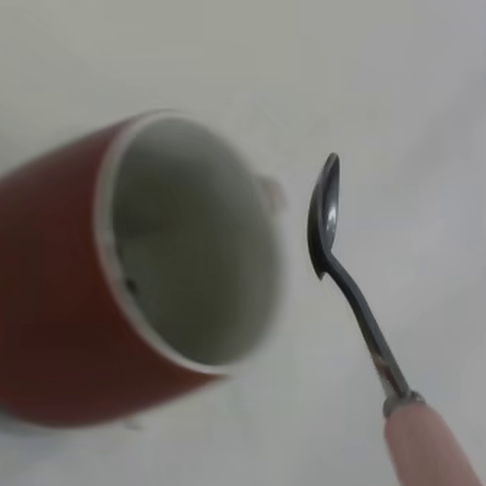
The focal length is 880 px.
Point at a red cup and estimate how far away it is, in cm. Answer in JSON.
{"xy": [110, 274], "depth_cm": 23.1}
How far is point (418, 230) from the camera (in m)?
0.528
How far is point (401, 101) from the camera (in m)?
0.547
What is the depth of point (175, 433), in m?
0.362
